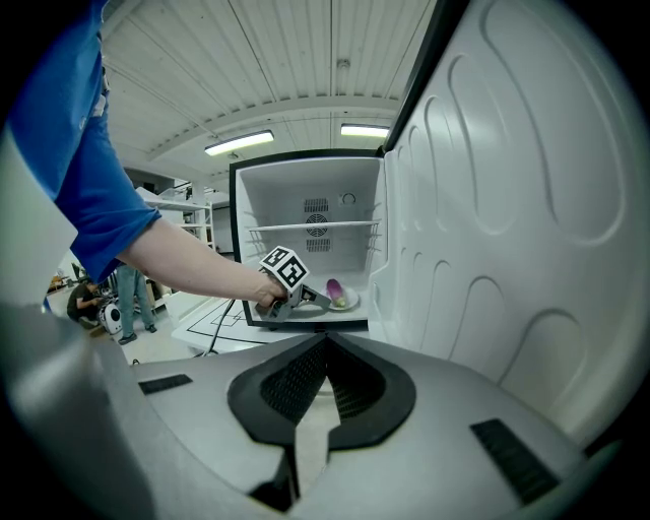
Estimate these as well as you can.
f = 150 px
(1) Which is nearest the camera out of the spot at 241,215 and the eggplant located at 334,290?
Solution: spot at 241,215
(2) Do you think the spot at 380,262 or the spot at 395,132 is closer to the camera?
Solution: spot at 395,132
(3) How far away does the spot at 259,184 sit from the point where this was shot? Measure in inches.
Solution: 15.1
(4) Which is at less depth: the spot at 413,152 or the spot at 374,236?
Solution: spot at 413,152
